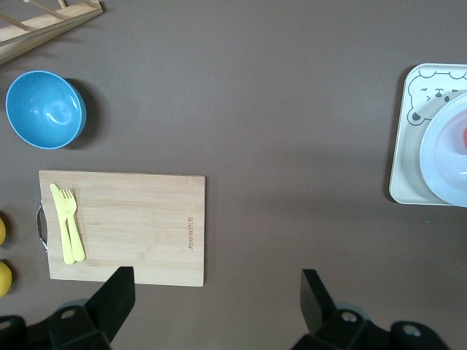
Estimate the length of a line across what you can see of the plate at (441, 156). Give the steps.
Actual span ≈ 18.2 cm
Opposite edges: (443, 108), (443, 199)
Apparent span = 199 - 108 = 91 px
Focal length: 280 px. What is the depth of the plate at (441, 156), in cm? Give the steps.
Depth = focal length * actual span / apparent span = 280 * 18.2 / 91 = 56.0 cm
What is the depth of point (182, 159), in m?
0.559
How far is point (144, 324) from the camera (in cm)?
63.3
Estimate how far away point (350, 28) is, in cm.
50.9
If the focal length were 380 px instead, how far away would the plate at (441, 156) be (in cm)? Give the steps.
Depth = focal length * actual span / apparent span = 380 * 18.2 / 91 = 76.0 cm
